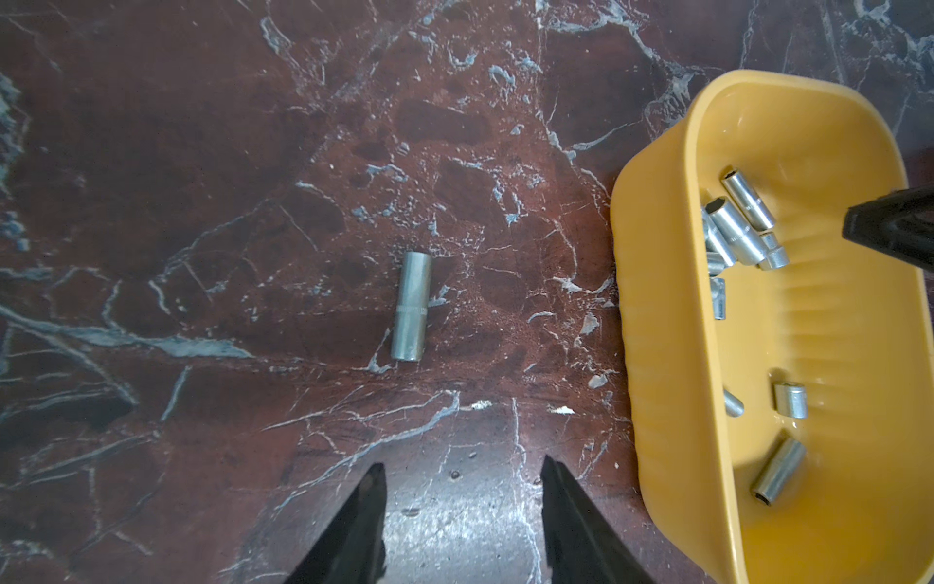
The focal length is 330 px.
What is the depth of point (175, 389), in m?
0.136
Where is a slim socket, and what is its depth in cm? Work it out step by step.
Position in the image: (783, 463)
Edges: (759, 499), (798, 441)
Apparent size = sqrt((798 - 759)^2 + (499 - 441)^2) = 70 px
Real size: about 4.8 cm
Distance = focal length * real size / apparent size = 330 * 4.8 / 70 = 22.6 cm
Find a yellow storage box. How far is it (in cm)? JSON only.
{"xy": [828, 321], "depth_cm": 21.5}
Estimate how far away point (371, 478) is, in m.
0.085
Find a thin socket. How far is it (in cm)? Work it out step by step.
Position in the image: (747, 199)
Edges: (728, 171), (768, 229)
Apparent size = sqrt((768 - 728)^2 + (229 - 171)^2) = 70 px
Real size: about 4.9 cm
Distance = focal length * real size / apparent size = 330 * 4.9 / 70 = 23.1 cm
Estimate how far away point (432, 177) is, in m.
0.175
